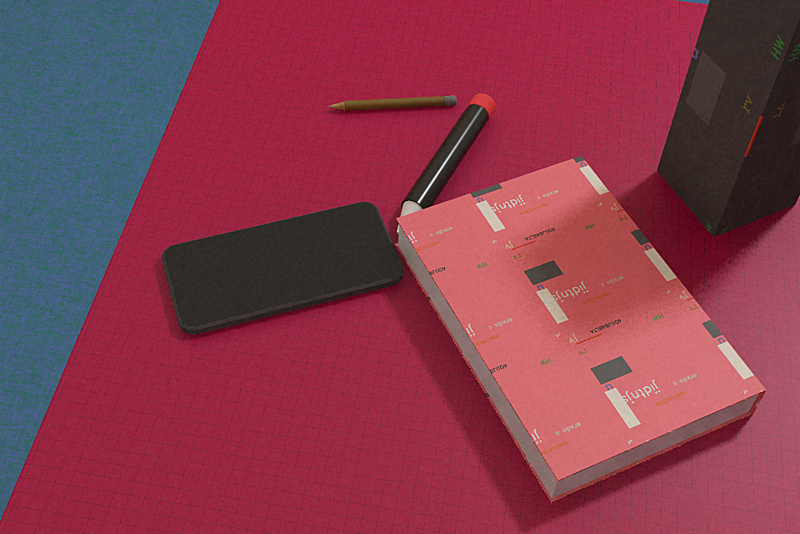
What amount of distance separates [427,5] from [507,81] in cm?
11.0

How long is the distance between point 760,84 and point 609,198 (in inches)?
5.05

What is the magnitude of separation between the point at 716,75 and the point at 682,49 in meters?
0.196

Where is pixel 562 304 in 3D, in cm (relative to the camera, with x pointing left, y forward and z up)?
(-10.2, 69.1, -2.3)

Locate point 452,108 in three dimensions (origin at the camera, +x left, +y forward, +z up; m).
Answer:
(-0.040, 0.839, 0.121)

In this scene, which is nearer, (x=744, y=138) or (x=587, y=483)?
(x=587, y=483)

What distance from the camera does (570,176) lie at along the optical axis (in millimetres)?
760

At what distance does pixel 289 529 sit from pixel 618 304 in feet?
0.806

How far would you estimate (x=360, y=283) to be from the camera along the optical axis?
28.37 inches

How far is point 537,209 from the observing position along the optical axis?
2.426 feet

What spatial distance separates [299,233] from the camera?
29.35 inches

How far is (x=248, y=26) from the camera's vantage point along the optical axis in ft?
2.921

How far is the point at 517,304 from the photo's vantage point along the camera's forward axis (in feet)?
2.261

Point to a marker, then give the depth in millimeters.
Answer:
[449, 155], 782 millimeters

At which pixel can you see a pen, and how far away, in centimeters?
(396,103), 83.1 centimeters

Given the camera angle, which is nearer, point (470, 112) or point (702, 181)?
point (702, 181)

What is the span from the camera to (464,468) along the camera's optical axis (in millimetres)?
648

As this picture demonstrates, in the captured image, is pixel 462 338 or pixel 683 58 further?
pixel 683 58

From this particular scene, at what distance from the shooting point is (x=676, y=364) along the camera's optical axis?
2.183 ft
